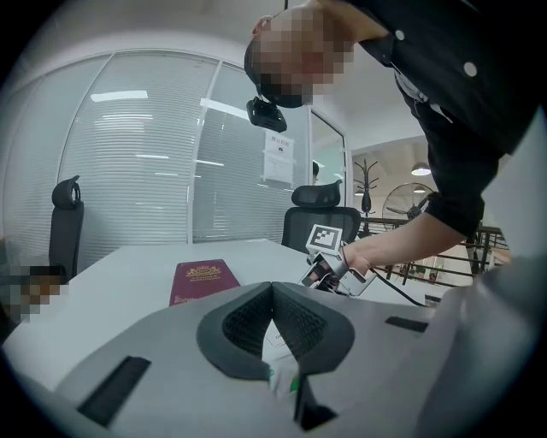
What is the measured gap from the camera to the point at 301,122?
3.965ft

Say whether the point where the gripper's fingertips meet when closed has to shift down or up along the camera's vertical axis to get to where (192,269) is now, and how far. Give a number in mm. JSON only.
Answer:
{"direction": "down", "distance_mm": 94}

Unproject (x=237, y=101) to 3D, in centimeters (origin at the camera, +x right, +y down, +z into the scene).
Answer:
(-28.3, -96.2, 81.8)

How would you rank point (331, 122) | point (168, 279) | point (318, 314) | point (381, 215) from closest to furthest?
1. point (318, 314)
2. point (168, 279)
3. point (331, 122)
4. point (381, 215)

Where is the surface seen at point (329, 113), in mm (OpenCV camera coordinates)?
(866, -1584, 1517)

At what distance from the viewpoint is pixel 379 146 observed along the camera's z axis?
156.5 cm

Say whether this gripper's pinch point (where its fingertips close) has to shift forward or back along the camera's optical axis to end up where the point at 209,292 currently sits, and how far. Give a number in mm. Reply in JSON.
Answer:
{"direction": "forward", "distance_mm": 127}

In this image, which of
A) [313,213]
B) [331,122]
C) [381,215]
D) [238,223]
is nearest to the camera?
[313,213]

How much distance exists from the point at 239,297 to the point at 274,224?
102.8cm

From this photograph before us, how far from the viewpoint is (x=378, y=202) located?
1757 mm

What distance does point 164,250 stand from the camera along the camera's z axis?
55.0cm

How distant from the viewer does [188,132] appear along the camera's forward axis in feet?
2.206

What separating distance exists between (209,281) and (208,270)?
0.201 feet

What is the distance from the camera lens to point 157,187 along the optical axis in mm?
618

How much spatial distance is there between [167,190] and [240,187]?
0.493 meters

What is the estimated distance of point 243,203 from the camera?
938mm

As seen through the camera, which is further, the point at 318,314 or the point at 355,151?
the point at 355,151

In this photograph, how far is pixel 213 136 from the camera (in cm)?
76.9

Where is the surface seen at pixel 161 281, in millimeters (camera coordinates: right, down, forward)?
(-335, 190, 299)

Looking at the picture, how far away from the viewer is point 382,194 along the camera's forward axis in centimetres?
171.7

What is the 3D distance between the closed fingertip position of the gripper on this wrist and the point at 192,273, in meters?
0.311

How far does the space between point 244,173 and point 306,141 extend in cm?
84.4

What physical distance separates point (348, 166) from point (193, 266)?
230.3cm

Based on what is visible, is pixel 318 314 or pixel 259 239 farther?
pixel 259 239

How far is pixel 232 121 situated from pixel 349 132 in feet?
7.062

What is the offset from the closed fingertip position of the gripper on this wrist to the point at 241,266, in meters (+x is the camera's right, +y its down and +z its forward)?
(-0.127, 0.135, 0.373)
